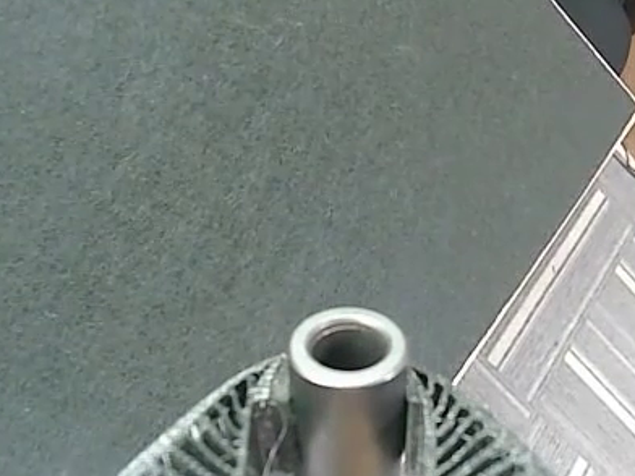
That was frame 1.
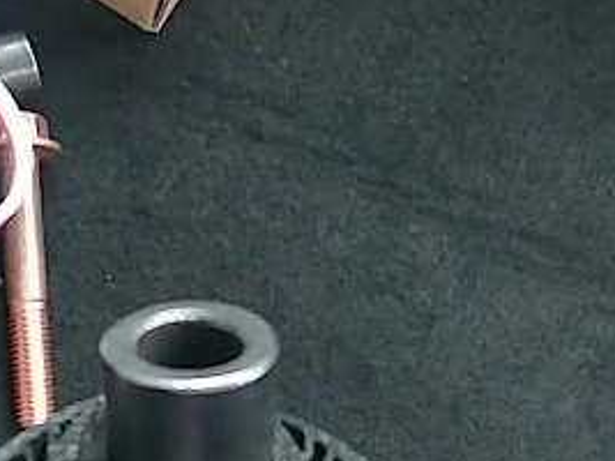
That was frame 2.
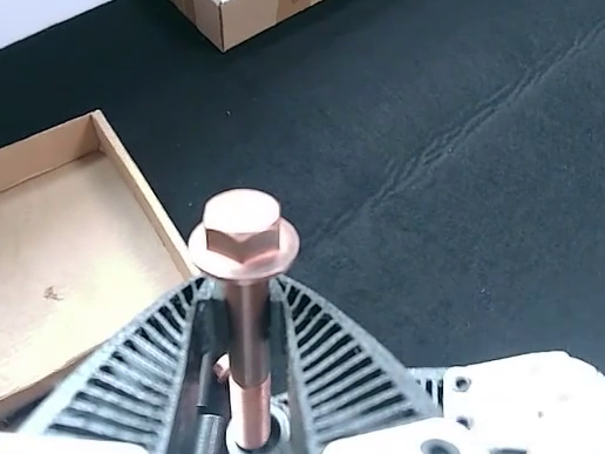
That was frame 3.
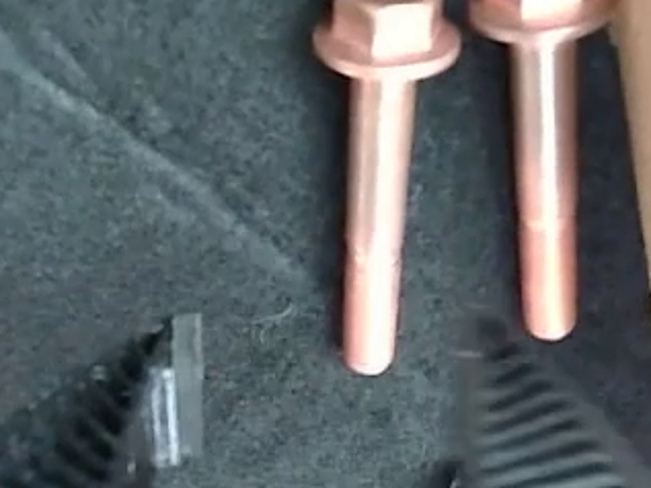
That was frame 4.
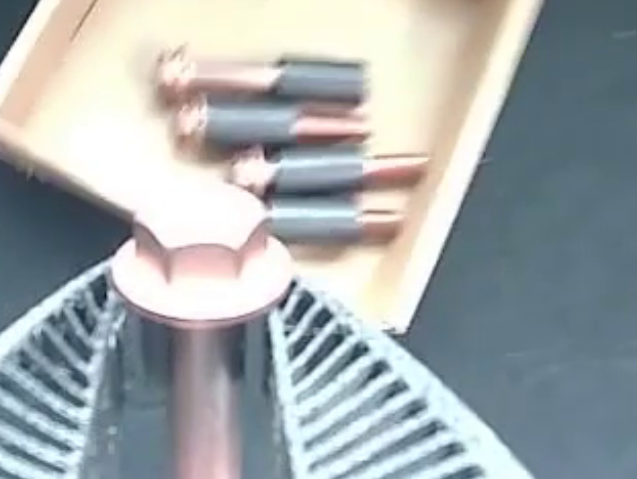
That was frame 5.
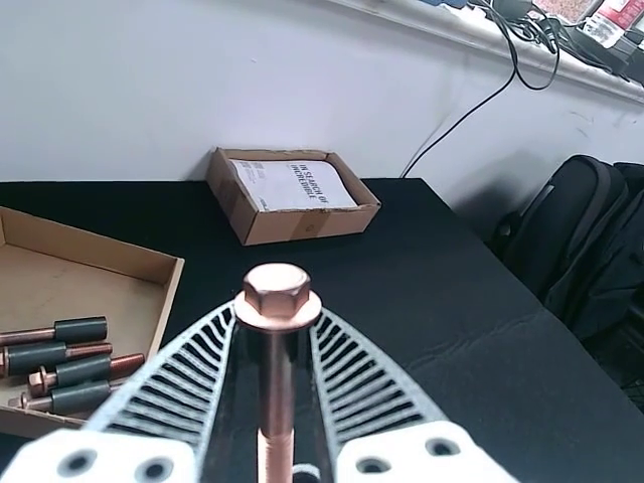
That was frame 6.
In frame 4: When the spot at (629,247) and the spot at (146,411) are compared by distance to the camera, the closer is the spot at (146,411).
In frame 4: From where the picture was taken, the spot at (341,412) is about 19 centimeters away.
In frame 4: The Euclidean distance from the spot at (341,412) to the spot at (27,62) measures 9 centimeters.
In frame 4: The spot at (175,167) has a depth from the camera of 16 centimeters.
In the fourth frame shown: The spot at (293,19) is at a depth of 15 centimeters.
